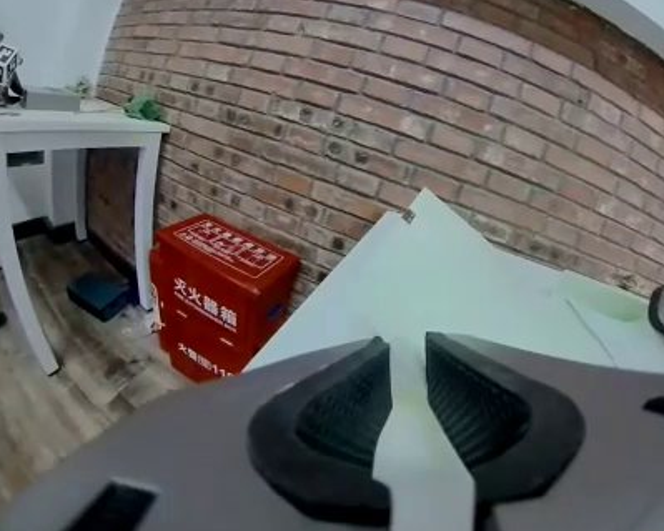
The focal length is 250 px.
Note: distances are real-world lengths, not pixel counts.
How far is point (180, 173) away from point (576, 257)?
4.058 feet

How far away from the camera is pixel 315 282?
752 mm

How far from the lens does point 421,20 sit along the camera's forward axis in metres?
0.392

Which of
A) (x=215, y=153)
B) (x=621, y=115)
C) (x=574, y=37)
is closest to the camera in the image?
(x=574, y=37)

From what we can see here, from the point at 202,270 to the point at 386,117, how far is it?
56.3cm

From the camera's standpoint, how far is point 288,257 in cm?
70.7

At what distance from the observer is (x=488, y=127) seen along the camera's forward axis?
0.438 m

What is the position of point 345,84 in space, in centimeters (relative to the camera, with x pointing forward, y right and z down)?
(52.0, 1.1, -43.8)

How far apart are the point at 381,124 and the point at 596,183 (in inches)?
22.80

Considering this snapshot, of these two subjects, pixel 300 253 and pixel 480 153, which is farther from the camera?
pixel 300 253

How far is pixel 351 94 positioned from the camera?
0.523 m

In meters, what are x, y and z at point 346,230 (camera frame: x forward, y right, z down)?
(0.657, 0.037, -0.090)

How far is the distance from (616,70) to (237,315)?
1135mm

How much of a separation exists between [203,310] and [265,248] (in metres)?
0.223

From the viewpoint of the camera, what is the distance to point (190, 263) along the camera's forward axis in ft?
1.988

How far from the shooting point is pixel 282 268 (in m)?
0.650

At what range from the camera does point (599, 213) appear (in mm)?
400

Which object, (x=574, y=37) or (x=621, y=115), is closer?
(x=574, y=37)

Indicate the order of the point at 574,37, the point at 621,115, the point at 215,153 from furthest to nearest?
the point at 215,153 > the point at 621,115 > the point at 574,37

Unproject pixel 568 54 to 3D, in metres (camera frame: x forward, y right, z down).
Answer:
(0.282, 0.539, -0.488)

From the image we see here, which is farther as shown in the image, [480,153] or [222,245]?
[222,245]

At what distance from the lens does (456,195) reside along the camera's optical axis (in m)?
0.525

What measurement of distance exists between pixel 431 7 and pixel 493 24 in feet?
0.527
